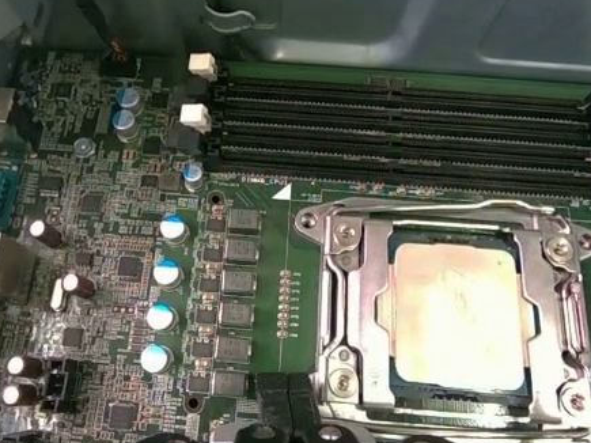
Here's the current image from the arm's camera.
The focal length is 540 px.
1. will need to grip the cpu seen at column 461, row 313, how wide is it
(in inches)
approximately 1.7 in
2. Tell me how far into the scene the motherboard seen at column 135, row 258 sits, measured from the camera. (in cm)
approximately 17.9 cm
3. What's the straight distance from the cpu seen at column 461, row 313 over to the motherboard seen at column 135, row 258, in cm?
approximately 10.5 cm
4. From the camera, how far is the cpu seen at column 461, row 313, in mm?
approximately 165 mm
